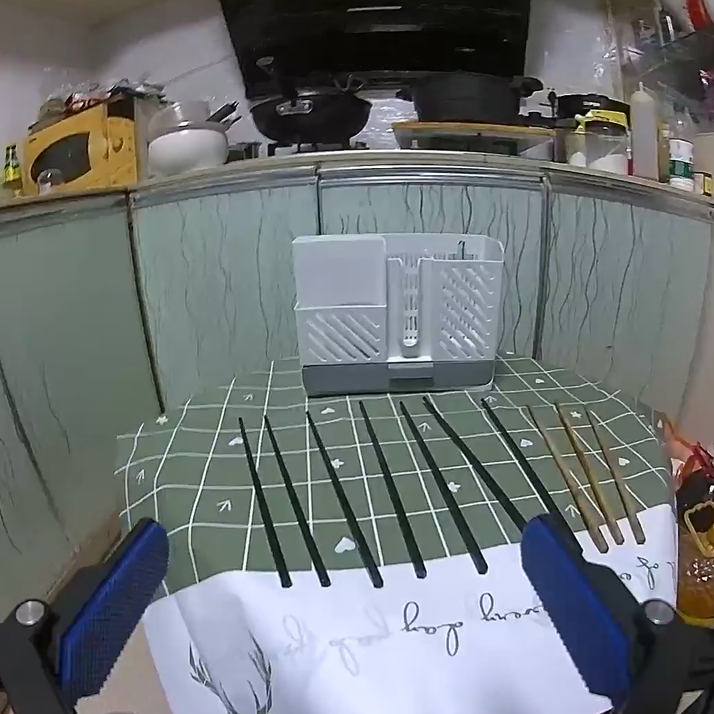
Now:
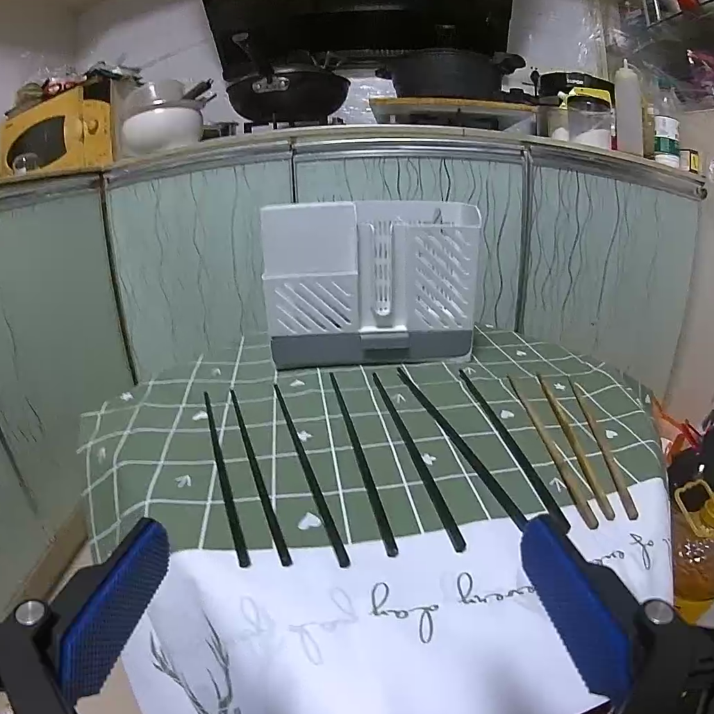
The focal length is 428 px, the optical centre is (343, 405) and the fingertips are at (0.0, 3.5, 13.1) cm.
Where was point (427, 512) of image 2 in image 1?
[452, 537]
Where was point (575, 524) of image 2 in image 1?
[587, 548]
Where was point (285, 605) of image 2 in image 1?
[325, 621]
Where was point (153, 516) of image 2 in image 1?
[194, 537]
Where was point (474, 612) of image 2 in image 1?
[494, 629]
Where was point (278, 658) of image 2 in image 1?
[318, 670]
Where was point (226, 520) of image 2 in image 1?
[267, 544]
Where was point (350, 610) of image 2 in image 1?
[384, 626]
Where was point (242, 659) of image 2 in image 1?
[284, 671]
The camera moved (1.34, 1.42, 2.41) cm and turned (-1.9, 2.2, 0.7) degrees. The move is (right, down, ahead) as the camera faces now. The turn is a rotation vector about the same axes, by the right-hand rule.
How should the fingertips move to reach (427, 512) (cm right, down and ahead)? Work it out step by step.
In image 1: (452, 537)
Lens distortion: small
Without the rotation = (452, 537) rotated by (1.9, -2.2, -0.7) degrees = (435, 519)
Disparity in x = 435 - 427 = 8 px, too small to triangulate
Estimated depth ≈ 28.6 cm
Right of the camera ≈ 5.8 cm
Down from the camera ≈ 7.4 cm
Offset = (right, down, depth) - fingertips = (5.8, 7.4, 28.6) - (0.0, 3.5, 13.1) = (5.8, 3.9, 15.5) cm
Between the fingers? no
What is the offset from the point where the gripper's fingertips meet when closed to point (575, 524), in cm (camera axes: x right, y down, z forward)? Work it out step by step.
In image 1: (587, 548)
Lens distortion: too large to triangulate
Estimated depth ≈ 26.2 cm
Right of the camera ≈ 16.4 cm
Down from the camera ≈ 8.4 cm
Offset = (right, down, depth) - fingertips = (16.4, 8.4, 26.2) - (0.0, 3.5, 13.1) = (16.4, 4.9, 13.1) cm
Between the fingers? no
